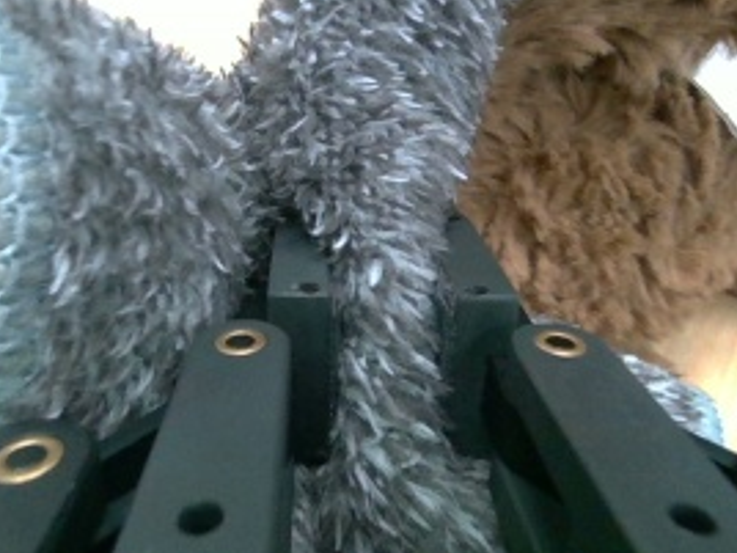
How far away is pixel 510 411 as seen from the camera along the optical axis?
0.079 metres

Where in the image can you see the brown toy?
[600, 169]

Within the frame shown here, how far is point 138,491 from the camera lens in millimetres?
53

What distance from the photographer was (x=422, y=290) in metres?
0.090

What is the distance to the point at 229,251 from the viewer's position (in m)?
0.095

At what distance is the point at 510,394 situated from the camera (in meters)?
0.077

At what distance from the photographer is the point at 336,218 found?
3.67 inches

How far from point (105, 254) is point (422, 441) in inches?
2.00

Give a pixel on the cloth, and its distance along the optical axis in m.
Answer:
(353, 210), 0.093 m

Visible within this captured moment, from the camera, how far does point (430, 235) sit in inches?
3.75

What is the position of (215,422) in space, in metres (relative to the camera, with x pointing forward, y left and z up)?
(0.062, 0.016, -0.015)

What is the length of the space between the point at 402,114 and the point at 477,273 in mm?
28

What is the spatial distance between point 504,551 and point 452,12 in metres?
0.081

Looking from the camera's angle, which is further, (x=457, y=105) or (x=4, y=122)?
(x=457, y=105)

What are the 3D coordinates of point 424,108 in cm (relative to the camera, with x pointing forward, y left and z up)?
(9.8, -0.9, 2.7)

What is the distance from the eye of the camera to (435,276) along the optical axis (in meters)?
0.092

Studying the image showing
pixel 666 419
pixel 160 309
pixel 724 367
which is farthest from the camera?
pixel 724 367
